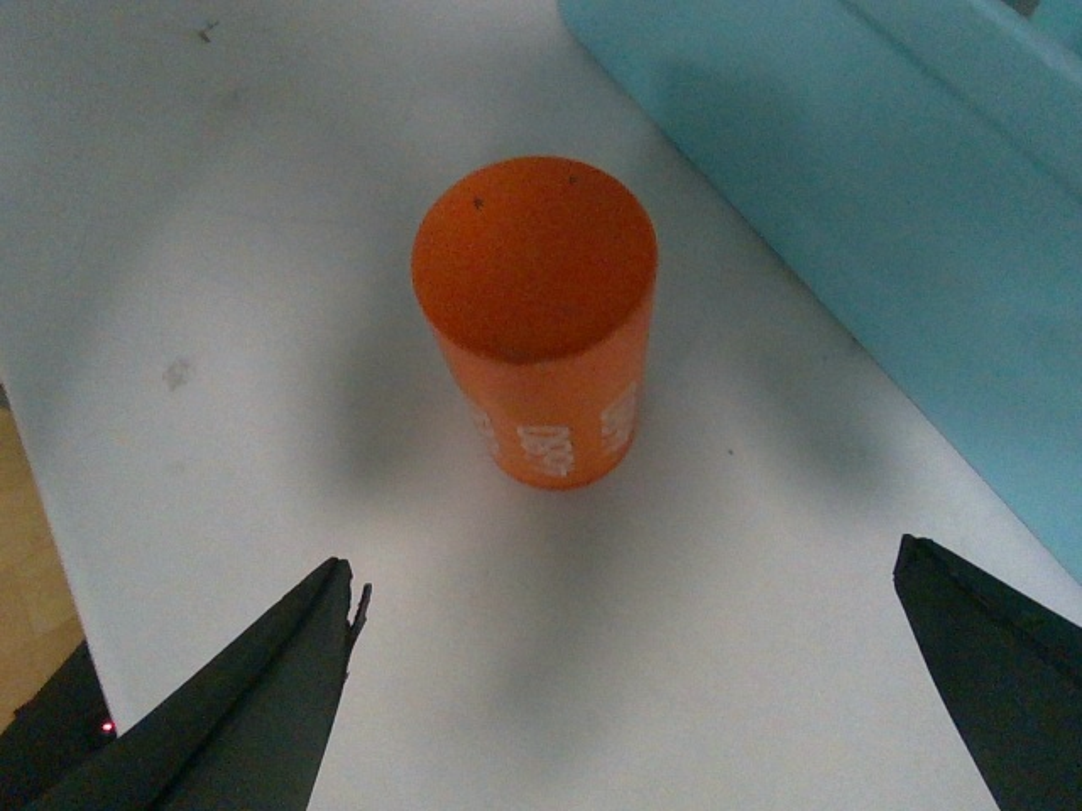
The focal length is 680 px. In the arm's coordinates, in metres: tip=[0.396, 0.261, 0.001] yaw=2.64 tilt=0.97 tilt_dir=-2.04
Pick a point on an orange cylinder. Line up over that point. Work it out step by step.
Orange cylinder: at (535, 254)
Spot straight below the gripper: (585, 636)
Error right in the picture ~ -0.010 m
Error up in the picture ~ 0.055 m
Picture right, in the arm's axes = (cos(yaw), sin(yaw)) = (cos(2.64), sin(2.64)) = (-0.877, 0.481)
Picture up, in the arm's axes = (-sin(yaw), cos(yaw)) = (-0.481, -0.877)
Move = error right * picture right + error up * picture up = -0.010 * (-0.877, 0.481) + 0.055 * (-0.481, -0.877) = (-0.018, -0.053) m
Target = tip + move = (0.396, 0.261) + (-0.018, -0.053) = (0.378, 0.208) m
Length of the move = sqrt((-0.018)**2 + (-0.053)**2) = 0.056 m
Lined up already (within 0.02 m)? 0.056 >= 0.02, so no
